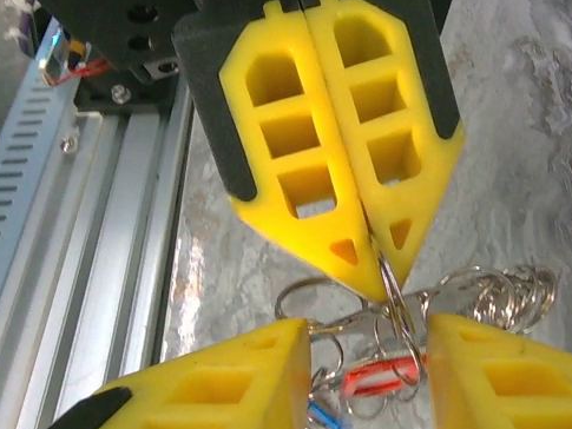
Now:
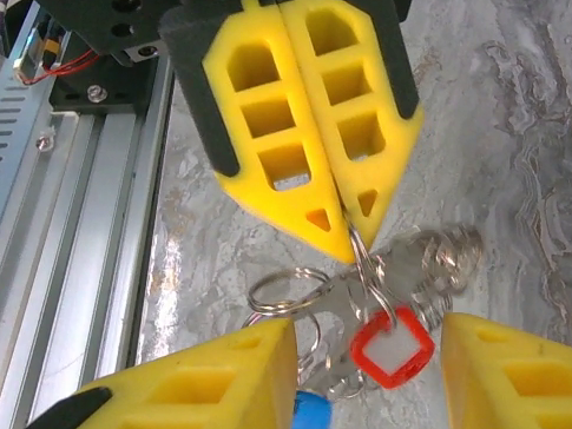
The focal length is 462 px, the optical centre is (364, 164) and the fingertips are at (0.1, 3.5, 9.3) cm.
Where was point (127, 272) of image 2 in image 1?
[151, 277]
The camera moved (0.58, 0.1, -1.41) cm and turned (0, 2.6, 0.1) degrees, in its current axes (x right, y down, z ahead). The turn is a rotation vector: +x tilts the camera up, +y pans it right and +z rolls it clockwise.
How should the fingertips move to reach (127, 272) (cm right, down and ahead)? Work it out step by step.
Match in image 1: (151, 277)
Lens distortion: small
With the camera's turn undone = (151, 277) rotated by (0, -2.6, -0.1) degrees = (125, 280)
Parallax in y = 280 − 272 = 8 px, too small to triangulate
Depth ≈ 28.5 cm
Right of the camera ≈ -14.8 cm
Down from the camera ≈ 6.8 cm
From the fingertips = (right, down, depth) − fingertips = (-14.8, 6.8, 28.5) − (0.1, 3.5, 9.3) = (-14.9, 3.3, 19.2) cm
If I closed now, would that point be between the fingertips? no
